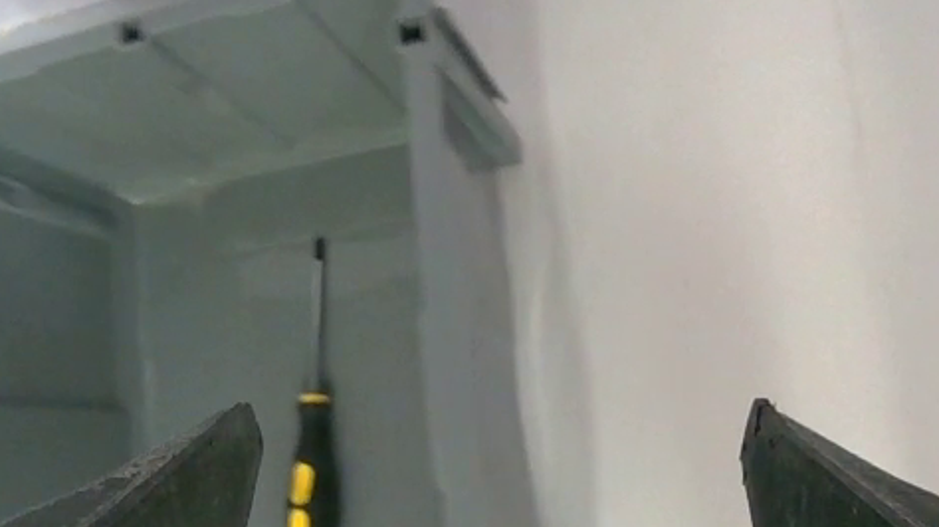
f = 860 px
- the screwdriver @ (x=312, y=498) horizontal side vs hand: left
- gripper approach distance the screwdriver: 154 mm
